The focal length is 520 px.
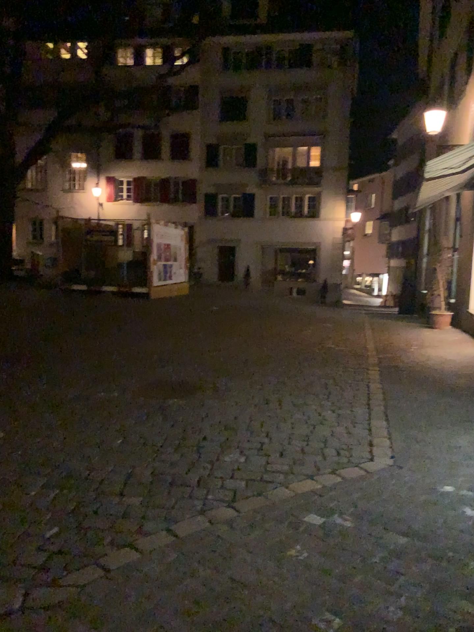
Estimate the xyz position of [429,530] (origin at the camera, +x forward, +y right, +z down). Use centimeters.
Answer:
(272, 100, 115)

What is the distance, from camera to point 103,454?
3.71m

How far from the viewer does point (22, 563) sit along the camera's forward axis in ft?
8.02

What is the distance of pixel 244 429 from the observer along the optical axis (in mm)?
4258

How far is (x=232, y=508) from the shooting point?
9.71ft

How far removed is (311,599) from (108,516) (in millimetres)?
1223

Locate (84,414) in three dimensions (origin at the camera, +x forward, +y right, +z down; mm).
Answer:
(4492, -1303, 906)

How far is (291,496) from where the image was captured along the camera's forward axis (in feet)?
10.2

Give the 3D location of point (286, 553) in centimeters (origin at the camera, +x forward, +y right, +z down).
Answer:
(253, 24, 118)

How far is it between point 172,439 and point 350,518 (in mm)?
1612

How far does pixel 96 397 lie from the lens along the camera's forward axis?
16.4ft

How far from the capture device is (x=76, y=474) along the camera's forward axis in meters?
3.39

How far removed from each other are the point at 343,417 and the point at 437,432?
772 millimetres

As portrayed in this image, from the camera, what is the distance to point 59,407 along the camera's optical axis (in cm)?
466

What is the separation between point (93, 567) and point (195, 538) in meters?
0.51

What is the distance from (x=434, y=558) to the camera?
248cm
